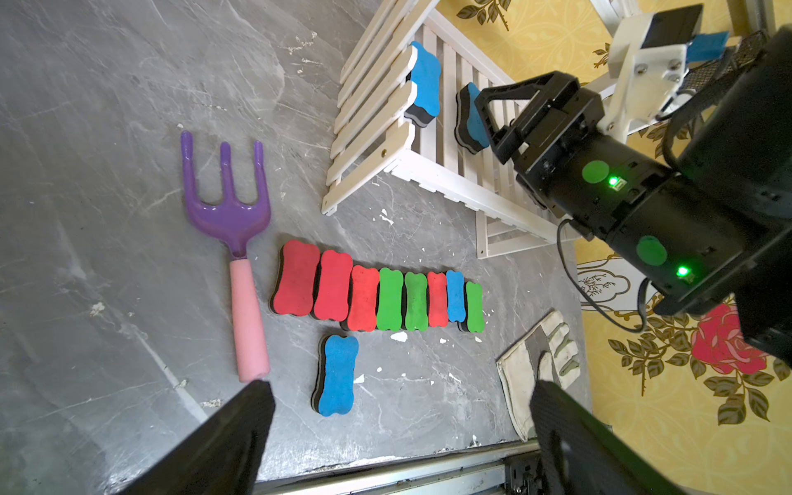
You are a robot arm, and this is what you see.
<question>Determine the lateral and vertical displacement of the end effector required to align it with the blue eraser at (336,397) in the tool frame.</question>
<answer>In the gripper's own frame, pointing the fingers straight at the blue eraser at (336,397) calls for a shift of 6.2 centimetres to the left and 17.4 centimetres down.</answer>
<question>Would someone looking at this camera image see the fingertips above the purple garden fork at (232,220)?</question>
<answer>No.</answer>
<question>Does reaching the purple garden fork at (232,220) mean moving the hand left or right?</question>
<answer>The lateral correction needed for the purple garden fork at (232,220) is to the left.</answer>
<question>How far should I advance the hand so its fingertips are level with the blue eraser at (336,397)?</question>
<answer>In the pointing direction, the distance still to close between the jaws and the blue eraser at (336,397) is 12.1 centimetres.</answer>
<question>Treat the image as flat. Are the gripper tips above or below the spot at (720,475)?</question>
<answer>The gripper tips appear above the spot at (720,475) in the image.</answer>
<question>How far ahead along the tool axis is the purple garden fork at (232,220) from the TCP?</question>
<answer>In the gripper's forward direction, the gap from the tips to the purple garden fork at (232,220) measures 18.6 centimetres.</answer>
